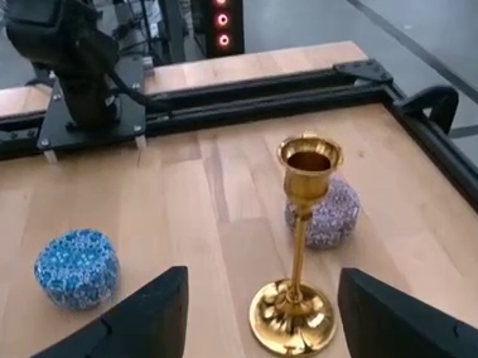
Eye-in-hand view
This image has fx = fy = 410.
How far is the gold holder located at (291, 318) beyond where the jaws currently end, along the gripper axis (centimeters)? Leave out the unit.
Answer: 16.4
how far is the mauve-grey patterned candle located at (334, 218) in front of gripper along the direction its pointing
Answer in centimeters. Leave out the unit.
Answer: 21.8
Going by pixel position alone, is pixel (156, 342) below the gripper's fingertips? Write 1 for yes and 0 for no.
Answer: 1
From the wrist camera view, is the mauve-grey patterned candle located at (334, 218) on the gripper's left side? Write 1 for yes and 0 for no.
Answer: 0
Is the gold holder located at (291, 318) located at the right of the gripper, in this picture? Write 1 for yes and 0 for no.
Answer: 1
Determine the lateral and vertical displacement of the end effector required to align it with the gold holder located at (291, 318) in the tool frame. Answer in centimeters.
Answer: 3.5 right and 12.4 down
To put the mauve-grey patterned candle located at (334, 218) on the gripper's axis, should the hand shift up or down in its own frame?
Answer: down
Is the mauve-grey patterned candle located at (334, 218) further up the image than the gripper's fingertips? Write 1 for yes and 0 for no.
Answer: 1
